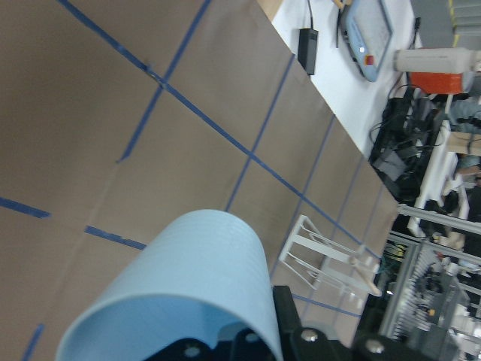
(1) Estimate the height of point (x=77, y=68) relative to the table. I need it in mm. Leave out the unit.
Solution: 0
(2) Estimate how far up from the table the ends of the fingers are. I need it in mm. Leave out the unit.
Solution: 379
